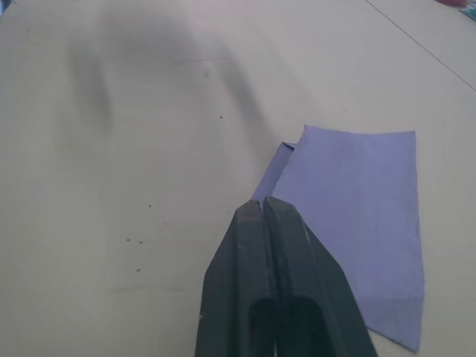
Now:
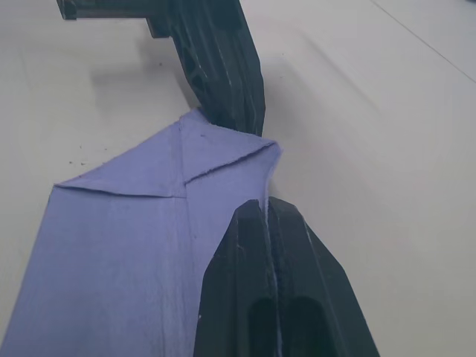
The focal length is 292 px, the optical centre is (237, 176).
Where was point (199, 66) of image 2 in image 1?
moved
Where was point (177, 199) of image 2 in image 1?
hidden
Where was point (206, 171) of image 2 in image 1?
hidden
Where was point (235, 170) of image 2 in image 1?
hidden
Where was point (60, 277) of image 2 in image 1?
out of view
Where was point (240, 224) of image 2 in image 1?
on the gripper
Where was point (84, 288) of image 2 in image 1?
out of view
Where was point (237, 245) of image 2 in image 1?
on the gripper
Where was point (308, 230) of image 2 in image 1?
on the gripper
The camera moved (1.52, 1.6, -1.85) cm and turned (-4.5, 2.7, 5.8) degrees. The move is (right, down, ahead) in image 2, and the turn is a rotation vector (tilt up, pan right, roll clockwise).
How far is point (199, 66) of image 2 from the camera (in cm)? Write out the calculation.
Match in image 1: it moved, so can't triangulate
Depth by eye ≈ 12.7 cm
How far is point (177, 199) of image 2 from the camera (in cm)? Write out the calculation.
Match in image 1: hidden, so can't triangulate
Depth by eye ≈ 11.5 cm
